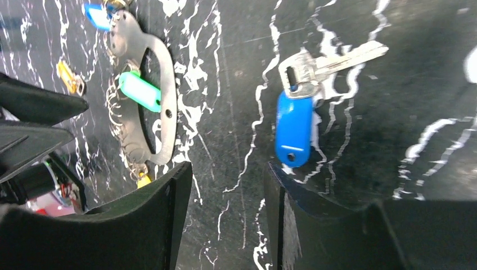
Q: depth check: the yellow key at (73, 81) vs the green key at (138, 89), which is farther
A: The yellow key
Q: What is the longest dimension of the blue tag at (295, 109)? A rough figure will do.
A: 4 cm
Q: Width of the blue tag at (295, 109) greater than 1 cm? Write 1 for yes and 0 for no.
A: 1
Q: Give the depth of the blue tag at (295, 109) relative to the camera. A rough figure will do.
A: 14 cm
